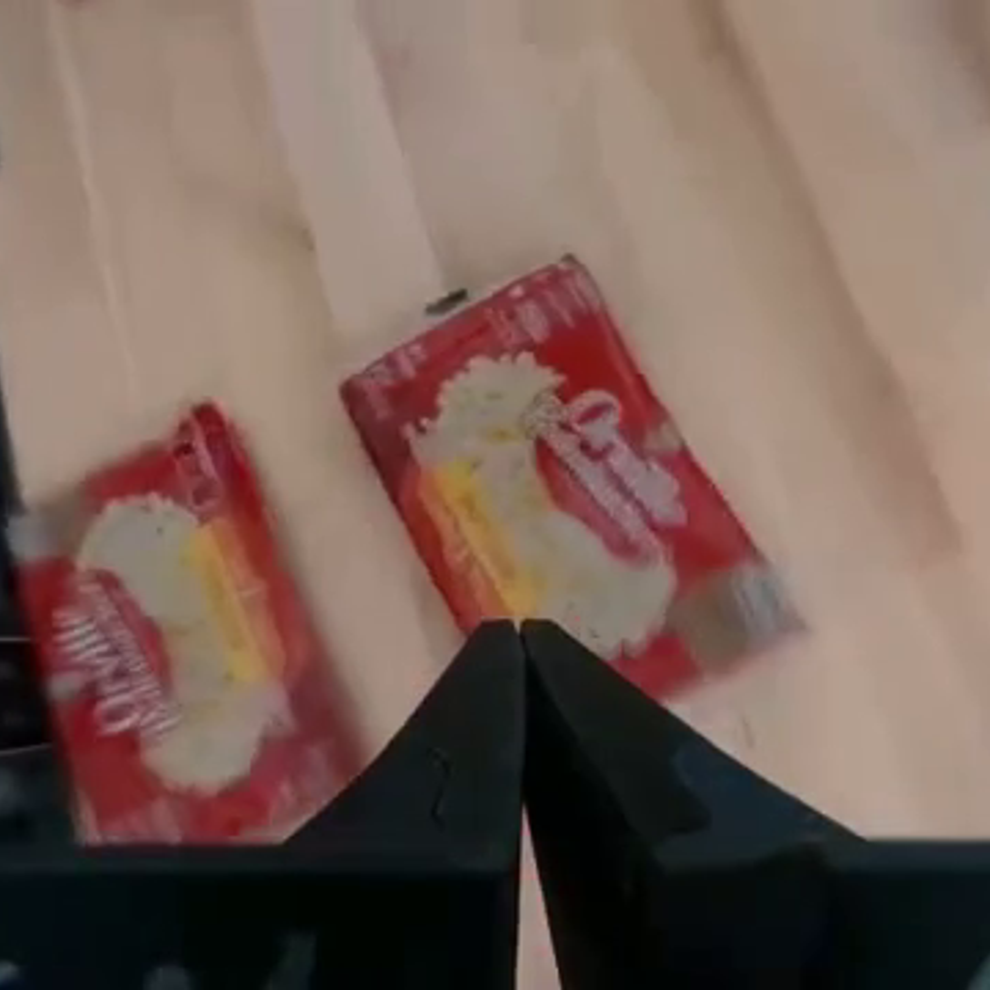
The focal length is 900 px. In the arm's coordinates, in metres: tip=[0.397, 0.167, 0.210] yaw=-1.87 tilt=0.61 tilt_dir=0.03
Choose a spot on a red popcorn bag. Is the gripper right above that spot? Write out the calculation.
Red popcorn bag: at (573, 523)
Where the gripper would land: (612, 683)
Error right in the picture ≈ -0.010 m
Error up in the picture ≈ 0.054 m
Picture right, in the arm's axes = (cos(yaw), sin(yaw)) = (cos(-1.87), sin(-1.87)) = (-0.295, -0.956)
Picture up, in the arm's axes = (-sin(yaw), cos(yaw)) = (0.956, -0.295)
Move = error right * picture right + error up * picture up = -0.010 * (-0.295, -0.956) + 0.054 * (0.956, -0.295) = (0.055, -0.006) m
Target = tip + move = (0.397, 0.167) + (0.055, -0.006) = (0.452, 0.161) m
Length of the move = sqrt(0.055^2 + (-0.006)^2) = 0.055 m
Lined up (within 0.02 m)? 0.055 >= 0.02, so no
